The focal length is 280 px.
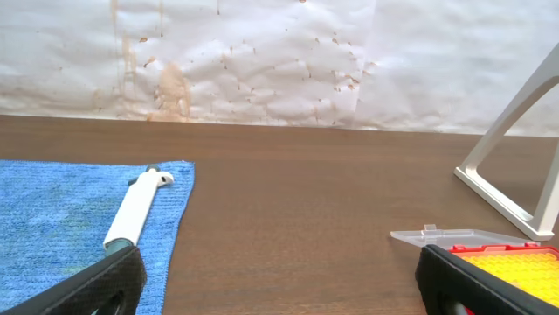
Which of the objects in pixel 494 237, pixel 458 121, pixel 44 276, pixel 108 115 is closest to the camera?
pixel 44 276

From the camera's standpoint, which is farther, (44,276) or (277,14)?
(277,14)

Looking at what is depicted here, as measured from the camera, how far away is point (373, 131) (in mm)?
649

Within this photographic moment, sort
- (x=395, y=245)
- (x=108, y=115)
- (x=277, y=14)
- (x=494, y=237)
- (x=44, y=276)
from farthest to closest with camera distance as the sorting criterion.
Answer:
(x=108, y=115) > (x=277, y=14) > (x=494, y=237) > (x=395, y=245) > (x=44, y=276)

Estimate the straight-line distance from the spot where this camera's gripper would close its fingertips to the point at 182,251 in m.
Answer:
0.242

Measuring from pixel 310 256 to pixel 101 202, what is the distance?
0.268 meters

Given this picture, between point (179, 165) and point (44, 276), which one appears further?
point (179, 165)

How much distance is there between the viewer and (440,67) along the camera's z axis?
61.3 cm

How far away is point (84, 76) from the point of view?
536 mm

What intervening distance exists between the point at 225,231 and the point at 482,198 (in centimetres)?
40.6

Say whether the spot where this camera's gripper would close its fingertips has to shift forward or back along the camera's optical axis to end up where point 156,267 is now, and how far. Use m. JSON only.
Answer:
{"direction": "forward", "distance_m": 0.186}

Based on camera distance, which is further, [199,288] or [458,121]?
[458,121]

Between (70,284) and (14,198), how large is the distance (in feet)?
1.269

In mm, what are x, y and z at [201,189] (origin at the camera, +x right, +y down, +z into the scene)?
(-104, 44, 407)

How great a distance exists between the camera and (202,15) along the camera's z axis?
51.6 centimetres

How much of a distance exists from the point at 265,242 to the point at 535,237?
0.355m

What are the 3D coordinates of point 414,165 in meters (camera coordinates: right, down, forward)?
(0.262, 0.013, 0.526)

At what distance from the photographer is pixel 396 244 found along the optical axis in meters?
0.347

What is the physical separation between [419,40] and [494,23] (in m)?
0.162

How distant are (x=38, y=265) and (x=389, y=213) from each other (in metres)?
0.410

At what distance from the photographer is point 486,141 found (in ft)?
1.484

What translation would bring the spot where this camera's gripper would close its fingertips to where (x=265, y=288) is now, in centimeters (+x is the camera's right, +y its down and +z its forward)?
(-0.8, 9.2, 18.2)

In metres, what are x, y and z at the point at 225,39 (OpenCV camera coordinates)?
(-0.092, -0.227, 0.540)

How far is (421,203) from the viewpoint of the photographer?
1.395 ft

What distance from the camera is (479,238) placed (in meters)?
0.364

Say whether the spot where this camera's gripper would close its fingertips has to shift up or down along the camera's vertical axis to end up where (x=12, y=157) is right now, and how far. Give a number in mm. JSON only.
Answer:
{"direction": "up", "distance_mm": 38}

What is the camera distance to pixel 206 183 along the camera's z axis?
42.1 centimetres
